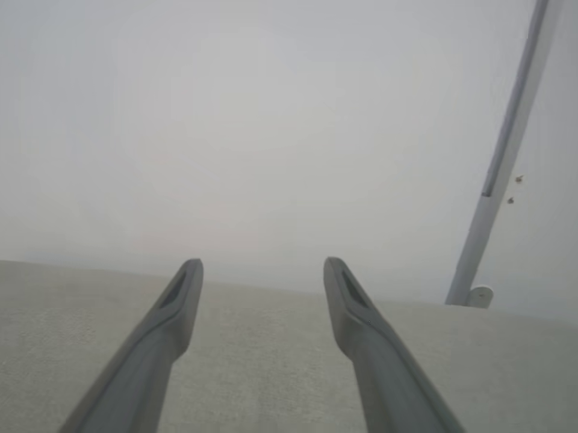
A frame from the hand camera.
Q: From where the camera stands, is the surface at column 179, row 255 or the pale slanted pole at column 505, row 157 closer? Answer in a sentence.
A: Depth-wise, of the surface at column 179, row 255 and the pale slanted pole at column 505, row 157, the nearer is the pale slanted pole at column 505, row 157.
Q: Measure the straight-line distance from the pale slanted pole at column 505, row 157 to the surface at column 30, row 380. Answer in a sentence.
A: Taking depth into account, the pale slanted pole at column 505, row 157 and the surface at column 30, row 380 are 67.0 cm apart.
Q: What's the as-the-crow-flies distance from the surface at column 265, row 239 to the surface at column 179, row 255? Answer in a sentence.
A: The distance separating the surface at column 265, row 239 and the surface at column 179, row 255 is roughly 17.5 cm.
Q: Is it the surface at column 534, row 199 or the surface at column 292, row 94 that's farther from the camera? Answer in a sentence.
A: Of the surface at column 534, row 199 and the surface at column 292, row 94, the one with the larger depth is the surface at column 534, row 199.
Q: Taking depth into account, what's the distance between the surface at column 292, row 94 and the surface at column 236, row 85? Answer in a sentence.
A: Between the surface at column 292, row 94 and the surface at column 236, row 85, the distance is 8.6 cm.
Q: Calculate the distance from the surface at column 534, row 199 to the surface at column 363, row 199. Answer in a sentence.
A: The real-world distance between the surface at column 534, row 199 and the surface at column 363, row 199 is approximately 27.9 cm.
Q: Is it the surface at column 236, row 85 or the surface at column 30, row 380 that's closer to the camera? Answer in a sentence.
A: Comparing the surface at column 236, row 85 and the surface at column 30, row 380, the smaller distance from the camera belongs to the surface at column 30, row 380.
